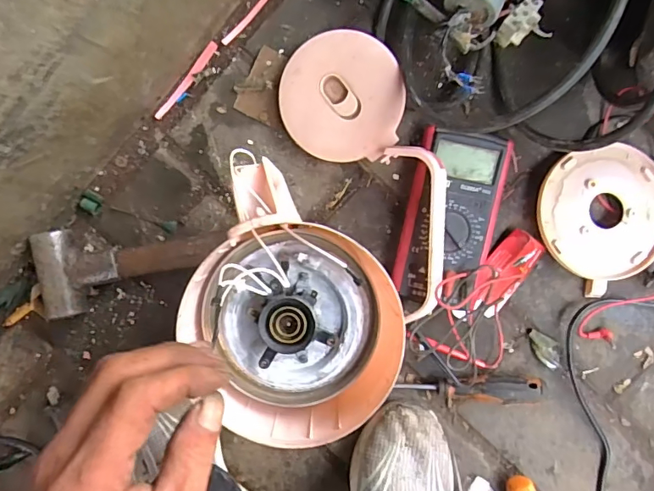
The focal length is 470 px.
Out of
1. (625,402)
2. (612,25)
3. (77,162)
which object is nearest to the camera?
(612,25)

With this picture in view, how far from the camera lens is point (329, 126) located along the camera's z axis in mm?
484

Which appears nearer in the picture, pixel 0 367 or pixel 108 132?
pixel 108 132

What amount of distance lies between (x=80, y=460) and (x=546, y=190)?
0.466 meters

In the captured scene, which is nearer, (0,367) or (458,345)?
(458,345)

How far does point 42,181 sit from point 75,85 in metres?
0.112

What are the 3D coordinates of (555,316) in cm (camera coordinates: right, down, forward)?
(24.9, 7.7, 51.5)

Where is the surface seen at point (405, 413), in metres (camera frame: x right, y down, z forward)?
(0.081, 0.175, 0.490)

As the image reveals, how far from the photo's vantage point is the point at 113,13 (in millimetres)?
358

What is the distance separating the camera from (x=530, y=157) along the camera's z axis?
0.509m

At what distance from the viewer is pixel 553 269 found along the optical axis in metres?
0.511

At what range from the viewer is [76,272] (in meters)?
0.491

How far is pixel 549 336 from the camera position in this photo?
520 millimetres

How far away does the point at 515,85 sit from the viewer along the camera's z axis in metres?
0.491

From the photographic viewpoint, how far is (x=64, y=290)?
0.493m

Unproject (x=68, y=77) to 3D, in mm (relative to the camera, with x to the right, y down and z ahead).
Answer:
(-203, -132, 370)

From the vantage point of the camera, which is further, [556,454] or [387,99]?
[556,454]

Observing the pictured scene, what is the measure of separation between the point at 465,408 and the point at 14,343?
1.677ft

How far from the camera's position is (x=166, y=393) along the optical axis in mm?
218

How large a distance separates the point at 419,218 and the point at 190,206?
0.823 feet

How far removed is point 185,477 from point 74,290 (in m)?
0.342

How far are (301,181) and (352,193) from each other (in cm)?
5.8

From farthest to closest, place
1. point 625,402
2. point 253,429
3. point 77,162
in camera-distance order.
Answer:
point 625,402
point 77,162
point 253,429
